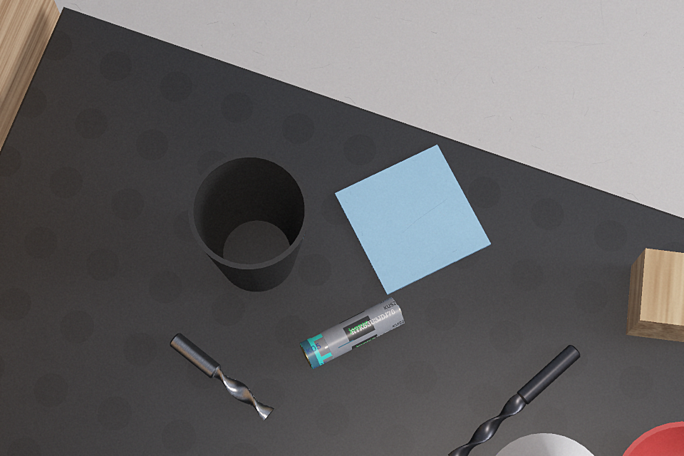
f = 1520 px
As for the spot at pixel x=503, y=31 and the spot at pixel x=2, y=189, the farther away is the spot at pixel x=503, y=31.
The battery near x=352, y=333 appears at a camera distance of 94.6 centimeters.
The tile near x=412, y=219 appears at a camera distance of 98.2 centimeters.
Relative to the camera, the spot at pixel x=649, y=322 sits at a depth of 92.5 centimeters.
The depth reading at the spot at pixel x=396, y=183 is 98.9 centimeters.
